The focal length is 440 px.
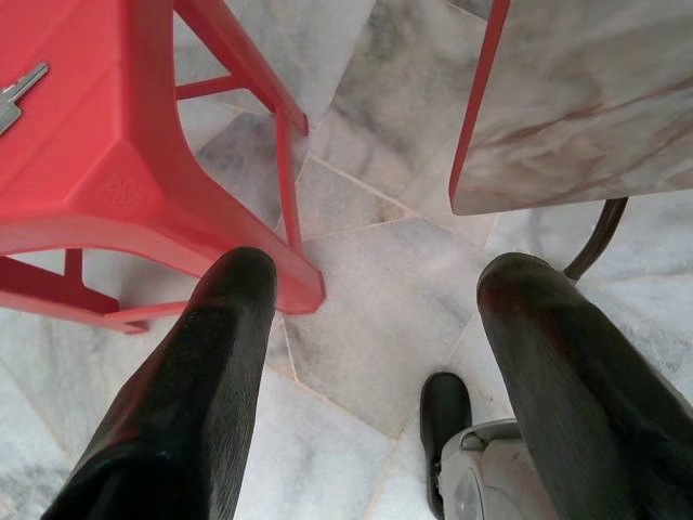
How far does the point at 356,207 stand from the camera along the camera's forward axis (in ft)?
2.25

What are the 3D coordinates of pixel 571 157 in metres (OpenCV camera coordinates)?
(0.157, -0.072, 0.307)

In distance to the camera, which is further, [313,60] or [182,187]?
[313,60]

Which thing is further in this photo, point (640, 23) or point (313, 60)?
point (313, 60)

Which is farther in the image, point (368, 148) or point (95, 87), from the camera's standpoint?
point (368, 148)

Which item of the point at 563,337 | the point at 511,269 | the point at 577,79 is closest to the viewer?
the point at 563,337

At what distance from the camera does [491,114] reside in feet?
0.80

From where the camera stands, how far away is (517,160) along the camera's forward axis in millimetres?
306

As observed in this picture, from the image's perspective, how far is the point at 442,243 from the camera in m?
0.66

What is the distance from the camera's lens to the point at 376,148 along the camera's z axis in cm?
70.0

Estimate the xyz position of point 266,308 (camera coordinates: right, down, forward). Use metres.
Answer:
(-0.018, 0.011, 0.097)

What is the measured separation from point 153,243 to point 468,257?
46.6cm

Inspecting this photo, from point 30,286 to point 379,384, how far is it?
1.488ft

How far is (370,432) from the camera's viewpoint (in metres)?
0.63

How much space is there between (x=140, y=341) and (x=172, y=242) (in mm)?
439

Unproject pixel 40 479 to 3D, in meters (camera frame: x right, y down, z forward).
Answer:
(-0.480, 0.342, 0.680)

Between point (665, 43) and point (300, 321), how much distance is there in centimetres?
55.4

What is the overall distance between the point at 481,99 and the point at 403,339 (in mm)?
460

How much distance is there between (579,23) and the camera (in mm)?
179

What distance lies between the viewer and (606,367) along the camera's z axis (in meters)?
0.06

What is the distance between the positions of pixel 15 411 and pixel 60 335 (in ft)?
0.46

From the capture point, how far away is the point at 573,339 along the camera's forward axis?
68mm

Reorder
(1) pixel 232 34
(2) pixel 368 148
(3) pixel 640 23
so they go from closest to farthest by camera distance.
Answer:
(3) pixel 640 23 → (1) pixel 232 34 → (2) pixel 368 148
